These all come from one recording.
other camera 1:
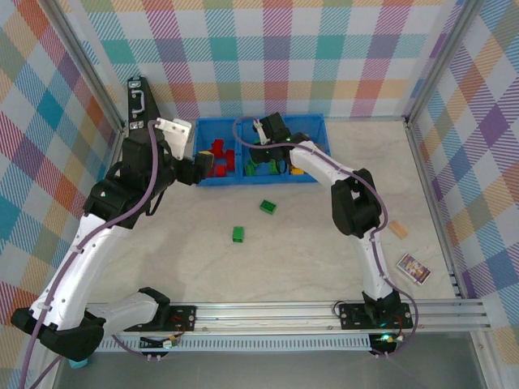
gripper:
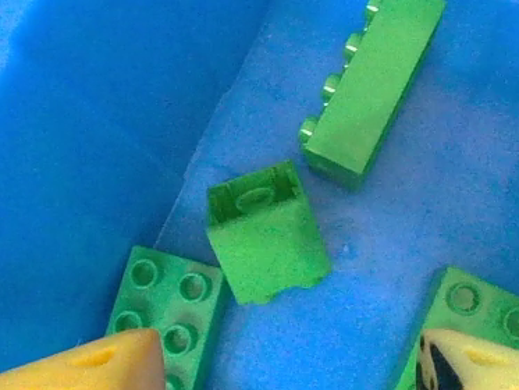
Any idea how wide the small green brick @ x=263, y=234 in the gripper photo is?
Measured across, the small green brick @ x=263, y=234 in the gripper photo comes to 3.3 cm.

